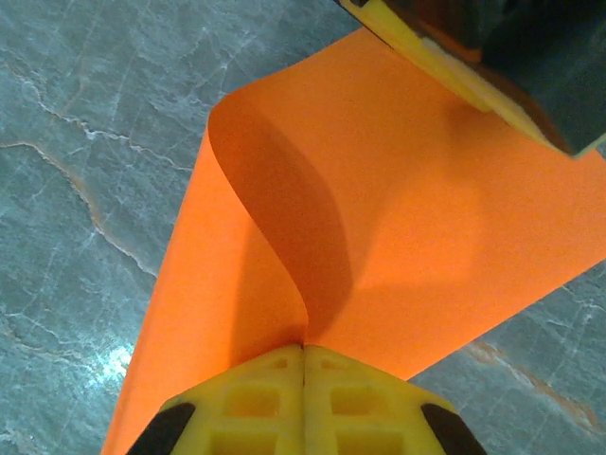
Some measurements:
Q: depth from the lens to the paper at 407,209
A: 94mm
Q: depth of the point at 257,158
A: 94mm
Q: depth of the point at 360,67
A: 98mm
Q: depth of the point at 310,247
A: 93mm
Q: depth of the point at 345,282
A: 93mm
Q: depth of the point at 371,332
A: 92mm
